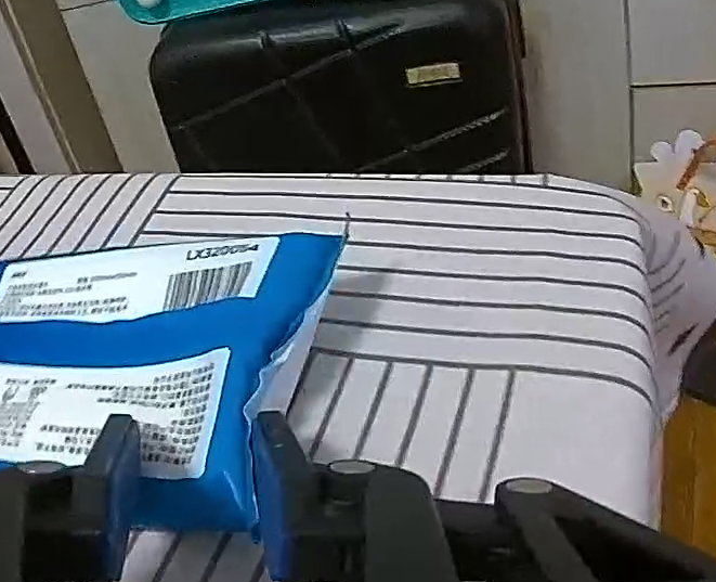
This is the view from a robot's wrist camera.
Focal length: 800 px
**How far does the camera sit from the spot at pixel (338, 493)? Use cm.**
10.2 cm

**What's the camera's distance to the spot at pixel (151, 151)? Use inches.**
43.2 in

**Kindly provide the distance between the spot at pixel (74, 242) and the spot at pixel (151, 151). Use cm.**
87.6 cm

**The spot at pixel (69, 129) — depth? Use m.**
1.266 m

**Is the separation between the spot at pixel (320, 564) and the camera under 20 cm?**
yep

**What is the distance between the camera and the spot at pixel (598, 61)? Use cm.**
91.9 cm

